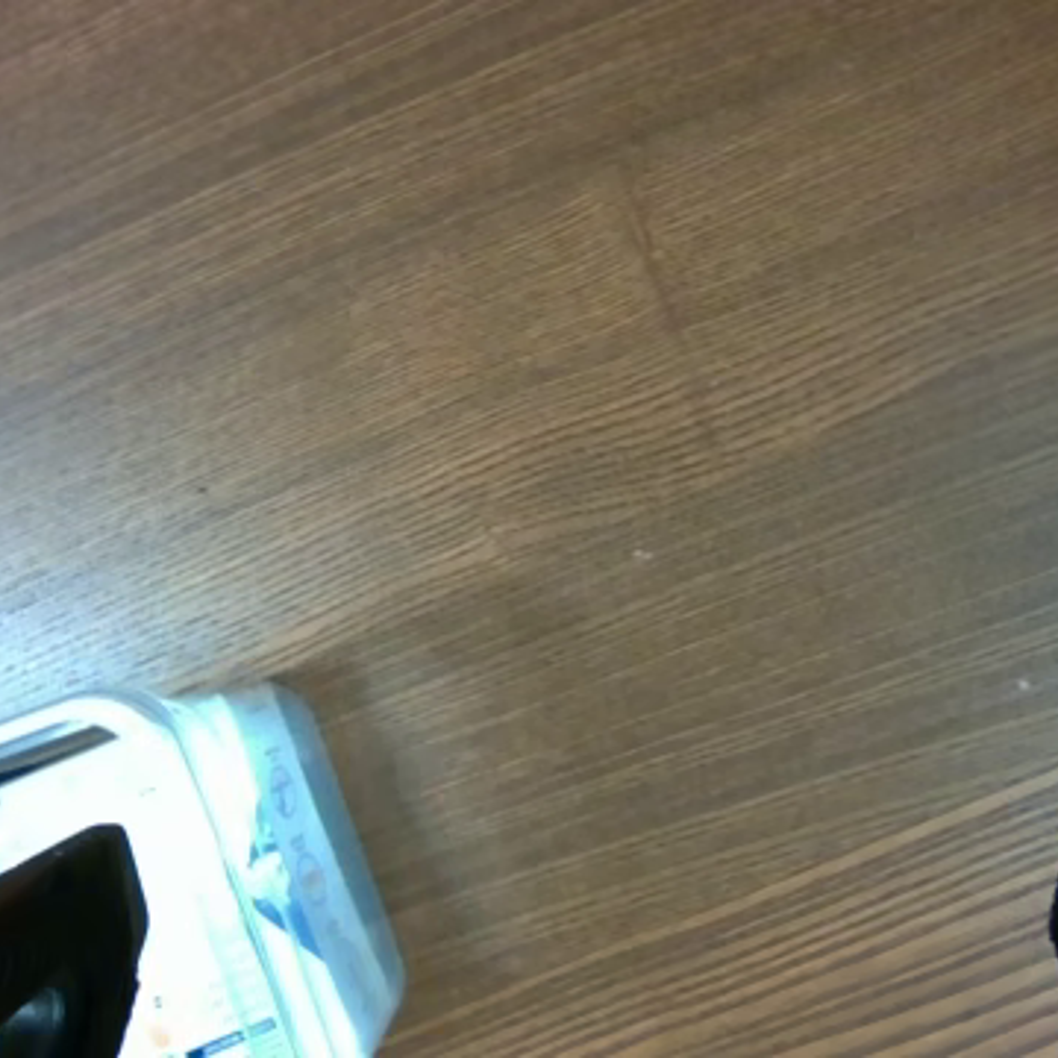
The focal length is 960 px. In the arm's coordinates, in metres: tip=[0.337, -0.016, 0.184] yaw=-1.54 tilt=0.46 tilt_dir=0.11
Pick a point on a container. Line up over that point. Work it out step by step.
Container: at (268, 971)
Spot straight below the gripper: (652, 662)
Error right in the picture ≈ -0.100 m
Error up in the picture ≈ -0.078 m
Picture right, in the arm's axes = (cos(yaw), sin(yaw)) = (cos(-1.54), sin(-1.54)) = (0.031, -1.000)
Picture up, in the arm's axes = (-sin(yaw), cos(yaw)) = (1.000, 0.031)
Move = error right × picture right + error up × picture up = -0.100 × (0.031, -1.000) + (-0.078) × (1.000, 0.031) = (-0.081, 0.098) m
New position = tip + move = (0.337, -0.016) + (-0.081, 0.098) = (0.256, 0.082) m
Length of the move = √((-0.081)² + 0.098²) = 0.127 m
Lined up before the move (within 0.02 m)? 0.127 ≥ 0.02, so no
